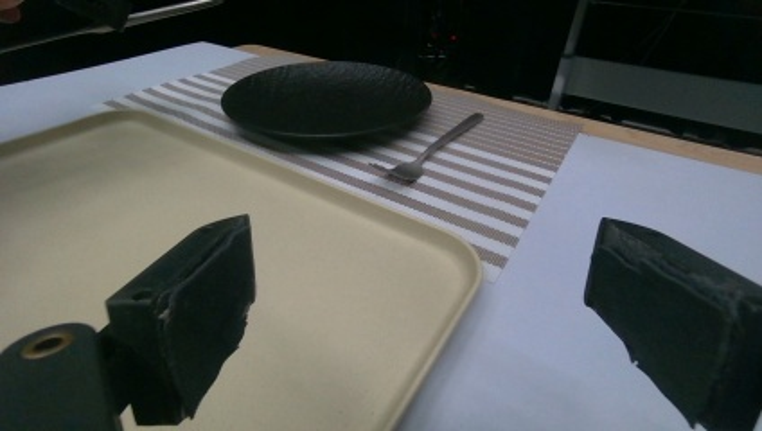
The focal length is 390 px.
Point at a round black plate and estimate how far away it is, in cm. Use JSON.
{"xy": [324, 99], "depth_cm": 41.9}
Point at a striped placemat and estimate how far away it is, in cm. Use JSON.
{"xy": [477, 193], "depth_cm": 29.6}
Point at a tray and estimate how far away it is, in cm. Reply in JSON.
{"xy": [117, 180], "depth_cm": 29.4}
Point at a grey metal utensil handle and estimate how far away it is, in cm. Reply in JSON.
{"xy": [475, 119], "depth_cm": 39.8}
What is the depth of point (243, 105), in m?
0.385
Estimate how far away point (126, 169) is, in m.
0.306
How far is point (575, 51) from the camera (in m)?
1.519
